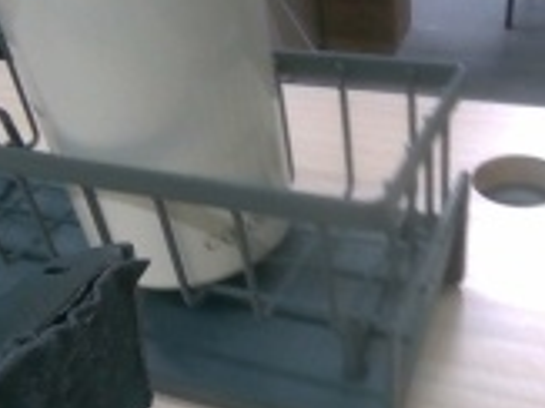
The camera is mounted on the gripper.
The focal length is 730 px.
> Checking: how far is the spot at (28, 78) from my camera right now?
About 23.5cm.
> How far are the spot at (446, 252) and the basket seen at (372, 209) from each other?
About 10.0cm.
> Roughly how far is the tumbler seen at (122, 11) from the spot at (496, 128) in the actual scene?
About 27.3cm.
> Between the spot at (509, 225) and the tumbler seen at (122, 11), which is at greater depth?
The spot at (509, 225).
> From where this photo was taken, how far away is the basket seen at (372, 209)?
About 18.7cm.
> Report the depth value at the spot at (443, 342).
About 28.0cm.
